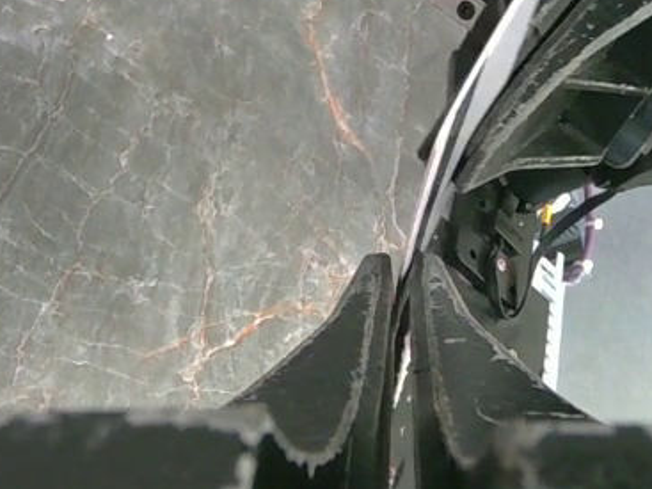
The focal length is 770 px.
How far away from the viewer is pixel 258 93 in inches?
14.87

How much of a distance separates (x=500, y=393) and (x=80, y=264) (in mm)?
235

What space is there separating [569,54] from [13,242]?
20.1cm

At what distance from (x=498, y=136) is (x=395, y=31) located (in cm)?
33.5

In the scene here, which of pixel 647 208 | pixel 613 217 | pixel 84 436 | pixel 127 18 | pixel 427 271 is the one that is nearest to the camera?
pixel 84 436

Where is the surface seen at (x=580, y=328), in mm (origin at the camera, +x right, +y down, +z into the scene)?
(176, 58, 521)

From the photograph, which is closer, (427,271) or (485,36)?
(427,271)

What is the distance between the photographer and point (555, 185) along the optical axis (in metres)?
0.47

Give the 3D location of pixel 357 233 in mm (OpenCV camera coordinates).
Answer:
(17, -6, 397)

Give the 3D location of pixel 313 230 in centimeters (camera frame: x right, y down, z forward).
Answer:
(-0.5, -0.7, 37.6)

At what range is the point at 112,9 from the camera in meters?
0.33

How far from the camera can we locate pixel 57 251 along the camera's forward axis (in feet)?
0.94

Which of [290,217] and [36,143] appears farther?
[290,217]

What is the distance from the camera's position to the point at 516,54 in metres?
0.16

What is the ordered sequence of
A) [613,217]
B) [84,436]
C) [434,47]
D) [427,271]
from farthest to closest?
[613,217] > [434,47] > [427,271] > [84,436]

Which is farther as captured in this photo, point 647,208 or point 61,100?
point 647,208

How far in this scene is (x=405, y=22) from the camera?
48.7cm

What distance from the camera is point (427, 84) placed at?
1.584 feet

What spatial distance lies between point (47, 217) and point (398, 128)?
22.3 cm

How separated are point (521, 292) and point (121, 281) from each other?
0.845 feet

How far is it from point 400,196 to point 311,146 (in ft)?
0.22

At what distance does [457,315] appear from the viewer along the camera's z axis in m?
0.11

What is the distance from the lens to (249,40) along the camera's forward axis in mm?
383
